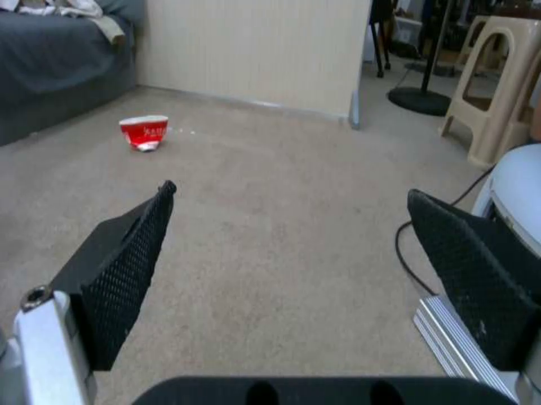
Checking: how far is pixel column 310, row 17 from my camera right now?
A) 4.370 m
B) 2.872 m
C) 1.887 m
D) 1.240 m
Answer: D) 1.240 m
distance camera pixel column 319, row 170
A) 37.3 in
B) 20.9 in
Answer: A) 37.3 in
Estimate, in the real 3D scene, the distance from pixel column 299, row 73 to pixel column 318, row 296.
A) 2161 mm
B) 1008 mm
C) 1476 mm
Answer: B) 1008 mm
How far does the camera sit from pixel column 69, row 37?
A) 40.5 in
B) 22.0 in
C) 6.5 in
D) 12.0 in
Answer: A) 40.5 in
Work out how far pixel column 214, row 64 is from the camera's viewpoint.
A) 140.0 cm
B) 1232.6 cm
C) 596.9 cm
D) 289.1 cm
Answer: A) 140.0 cm
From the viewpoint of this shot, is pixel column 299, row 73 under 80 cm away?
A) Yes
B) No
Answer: B) No
